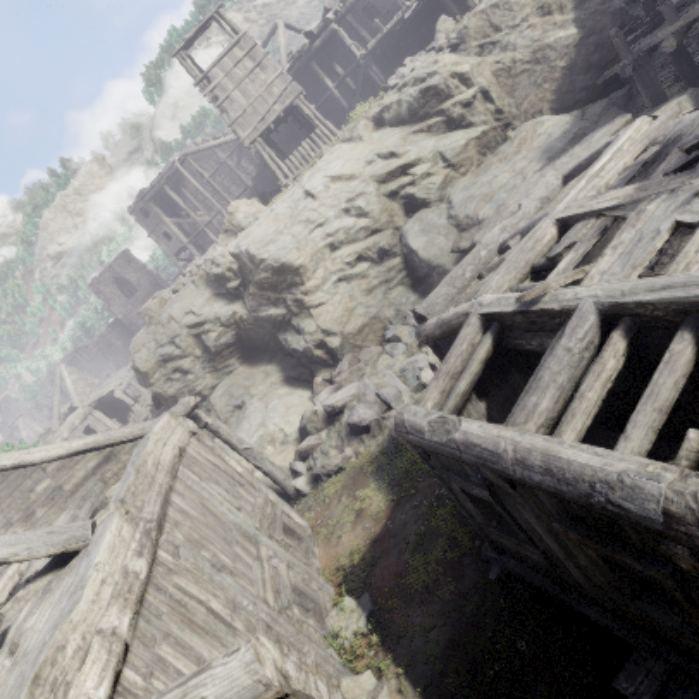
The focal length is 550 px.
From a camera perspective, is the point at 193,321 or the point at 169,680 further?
the point at 193,321

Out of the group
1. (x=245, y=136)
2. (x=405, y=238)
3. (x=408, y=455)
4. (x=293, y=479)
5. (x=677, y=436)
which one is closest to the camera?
(x=677, y=436)

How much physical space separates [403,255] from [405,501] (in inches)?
366

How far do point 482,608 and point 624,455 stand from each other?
211 inches

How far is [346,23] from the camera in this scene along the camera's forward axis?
31009 mm

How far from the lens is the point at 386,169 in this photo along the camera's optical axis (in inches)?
767

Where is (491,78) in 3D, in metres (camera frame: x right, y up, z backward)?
(5.09, 10.01, -20.77)

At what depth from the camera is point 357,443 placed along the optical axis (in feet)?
50.3

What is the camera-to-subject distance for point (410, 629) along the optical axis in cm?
969

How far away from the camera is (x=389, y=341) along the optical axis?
58.5 ft

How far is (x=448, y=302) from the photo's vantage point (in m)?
11.1

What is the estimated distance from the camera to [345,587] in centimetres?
1168

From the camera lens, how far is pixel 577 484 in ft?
16.8

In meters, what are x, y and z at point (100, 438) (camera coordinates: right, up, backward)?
(-5.81, -2.05, -12.23)

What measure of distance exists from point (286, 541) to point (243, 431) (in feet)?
23.4

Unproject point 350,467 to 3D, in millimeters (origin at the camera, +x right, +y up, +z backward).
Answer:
(-62, -3159, -15113)

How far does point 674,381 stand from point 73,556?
27.2 ft

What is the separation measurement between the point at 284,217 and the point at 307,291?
338 centimetres

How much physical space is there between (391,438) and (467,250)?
6183 millimetres

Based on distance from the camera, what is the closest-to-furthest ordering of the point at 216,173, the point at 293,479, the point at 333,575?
the point at 333,575
the point at 293,479
the point at 216,173

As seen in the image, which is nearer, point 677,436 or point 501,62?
point 677,436

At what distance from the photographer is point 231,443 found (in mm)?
15247

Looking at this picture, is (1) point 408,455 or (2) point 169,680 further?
(1) point 408,455
